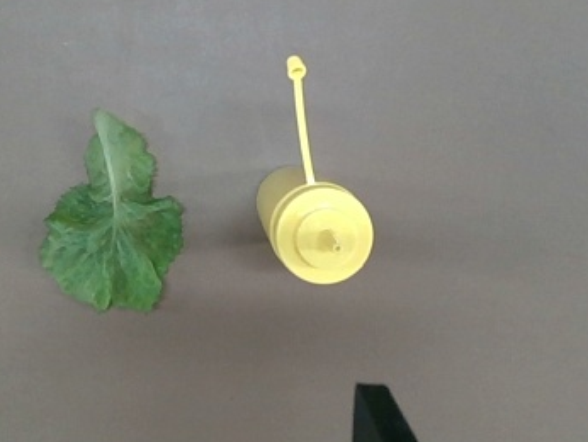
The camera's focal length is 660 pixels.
- Determine how far the end effector tips are from the leaf seen at 113,242. I need it in inches.
- Approx. 15.8 in.
- Relative to the TCP, is the yellow squeeze bottle seen at 313,218 off to the right? (yes/no)
- Yes.
- Along the gripper's pointing direction, would the yellow squeeze bottle seen at 313,218 lie beyond a 20 in advance? (yes/no)
- No.
